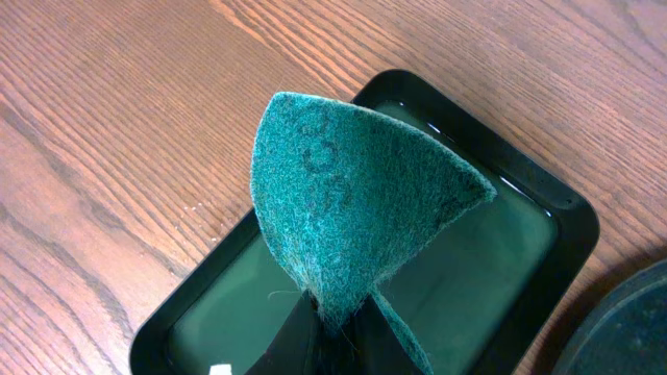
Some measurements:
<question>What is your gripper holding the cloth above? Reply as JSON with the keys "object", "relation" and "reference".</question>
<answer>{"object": "teal cloth", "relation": "above", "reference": "black-rimmed tray"}</answer>
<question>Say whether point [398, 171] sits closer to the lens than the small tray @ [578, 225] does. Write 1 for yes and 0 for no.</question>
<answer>1</answer>
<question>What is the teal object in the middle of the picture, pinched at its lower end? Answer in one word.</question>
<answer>Cloth</answer>
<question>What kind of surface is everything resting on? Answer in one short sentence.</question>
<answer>Everything is resting on a brown wooden surface with visible grain.</answer>
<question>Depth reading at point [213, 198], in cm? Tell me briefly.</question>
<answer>26.2 cm, roughly.</answer>
